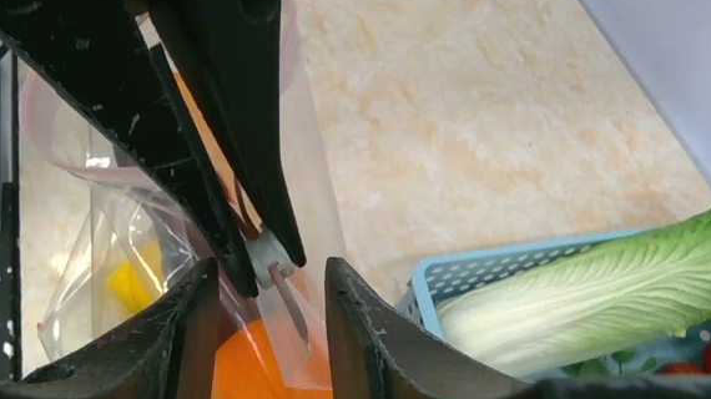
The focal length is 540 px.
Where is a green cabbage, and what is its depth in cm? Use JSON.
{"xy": [674, 277], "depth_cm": 37.5}
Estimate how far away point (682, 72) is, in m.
0.635
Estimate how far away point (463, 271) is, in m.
0.418
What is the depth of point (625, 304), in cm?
37.5
